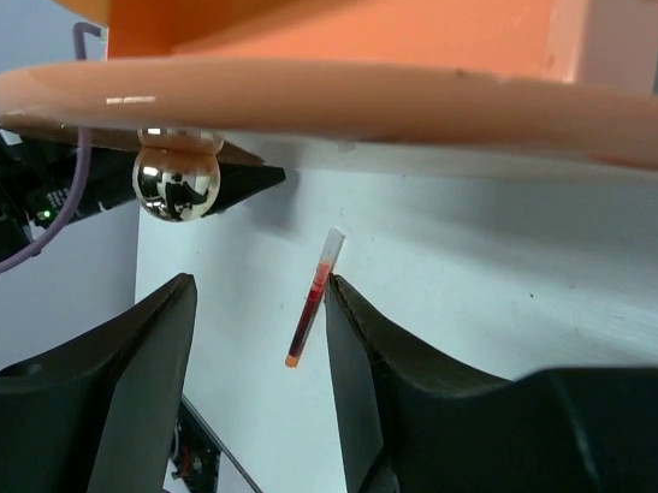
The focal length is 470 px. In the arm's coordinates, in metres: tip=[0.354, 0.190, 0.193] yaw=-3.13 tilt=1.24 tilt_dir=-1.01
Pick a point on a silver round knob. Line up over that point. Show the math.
Silver round knob: at (177, 185)
Going straight down, the gripper lands at: (549, 274)
Offset right in the picture ≈ 0.013 m, ignoring height (the point only appears left of the landing spot because of the viewpoint)
Offset up in the picture ≈ 0.026 m
Picture right, in the arm's axes = (cos(yaw), sin(yaw)) = (cos(-3.13), sin(-3.13)) = (-1.000, -0.012)
Picture up, in the arm's axes = (-sin(yaw), cos(yaw)) = (0.012, -1.000)
Move = offset right · picture right + offset up · picture up = 0.013 · (-1.000, -0.012) + 0.026 · (0.012, -1.000) = (-0.013, -0.026) m
Goal = tip + move = (0.354, 0.190) + (-0.013, -0.026) = (0.341, 0.164) m
Length of the move = √((-0.013)² + (-0.026)²) = 0.029 m
Lined up already (within 0.02 m)? 0.029 ≥ 0.02, so no
